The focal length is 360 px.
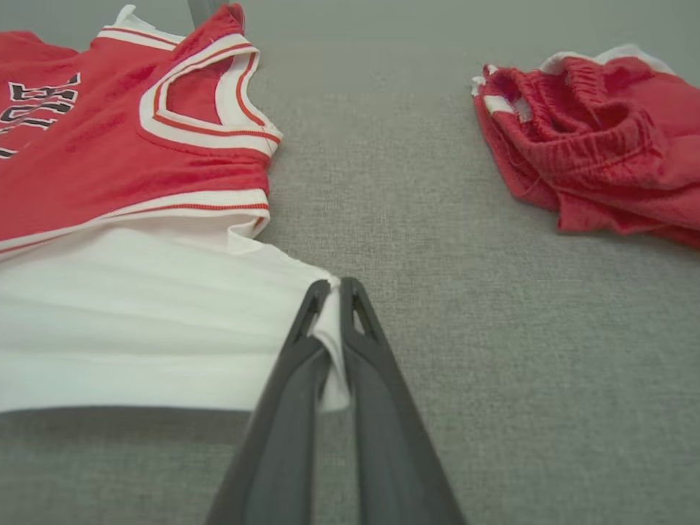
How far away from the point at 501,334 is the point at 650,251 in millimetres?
96

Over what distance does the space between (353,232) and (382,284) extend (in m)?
0.03

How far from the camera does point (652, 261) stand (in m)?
0.18

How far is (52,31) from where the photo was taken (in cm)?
60.3

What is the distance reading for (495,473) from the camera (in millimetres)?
122

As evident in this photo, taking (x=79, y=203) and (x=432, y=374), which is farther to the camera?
(x=79, y=203)

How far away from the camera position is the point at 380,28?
643mm

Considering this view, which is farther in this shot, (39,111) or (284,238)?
(39,111)

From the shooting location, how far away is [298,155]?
8.36 inches

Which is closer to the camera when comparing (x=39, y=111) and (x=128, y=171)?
(x=128, y=171)

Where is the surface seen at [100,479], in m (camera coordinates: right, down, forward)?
(-0.085, 0.075, 0.115)

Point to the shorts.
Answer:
[629,145]

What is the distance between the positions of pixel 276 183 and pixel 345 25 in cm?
58.0

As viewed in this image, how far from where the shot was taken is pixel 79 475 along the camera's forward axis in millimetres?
114

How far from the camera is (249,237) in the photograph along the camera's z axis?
16.6 centimetres

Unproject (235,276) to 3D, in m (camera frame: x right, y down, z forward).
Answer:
(-0.046, 0.006, 0.143)

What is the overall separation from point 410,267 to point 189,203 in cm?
10.8

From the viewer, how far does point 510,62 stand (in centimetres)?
32.9
